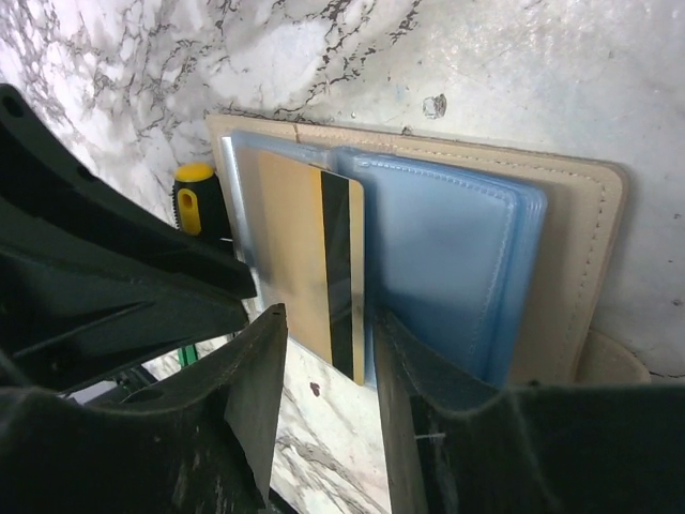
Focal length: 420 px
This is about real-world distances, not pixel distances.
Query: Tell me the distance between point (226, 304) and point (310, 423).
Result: 10.7 cm
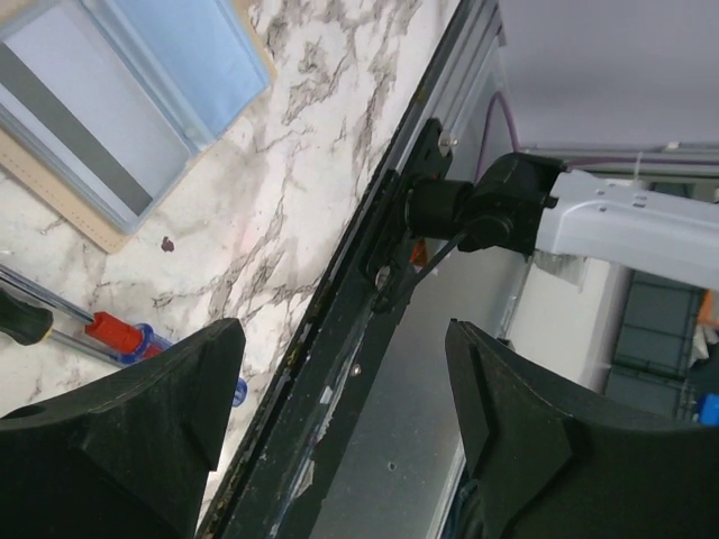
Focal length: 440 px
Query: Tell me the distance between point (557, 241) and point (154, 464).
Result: 35.2 cm
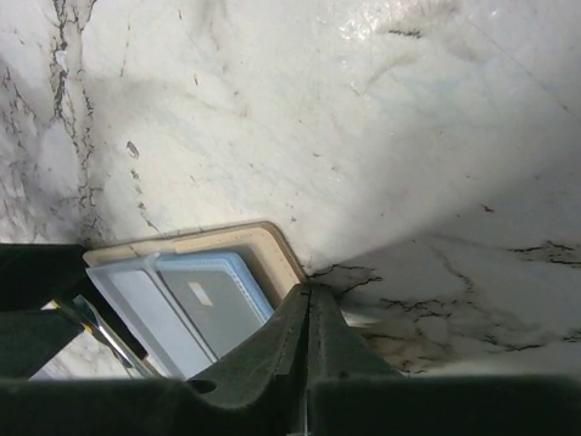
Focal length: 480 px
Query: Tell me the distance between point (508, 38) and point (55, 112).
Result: 18.0 cm
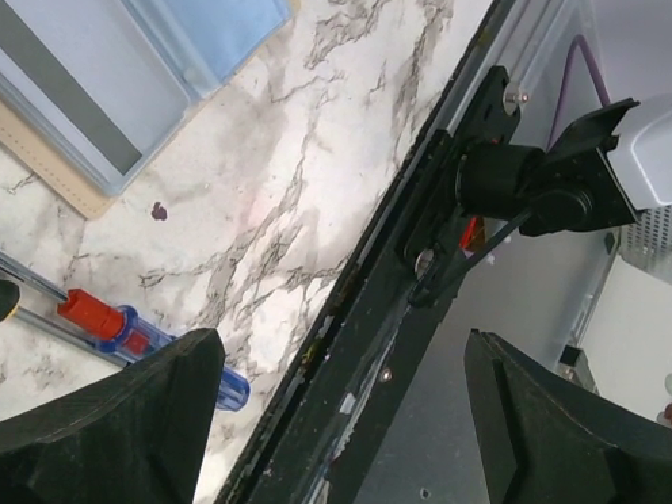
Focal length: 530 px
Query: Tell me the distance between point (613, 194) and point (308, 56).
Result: 21.6 cm
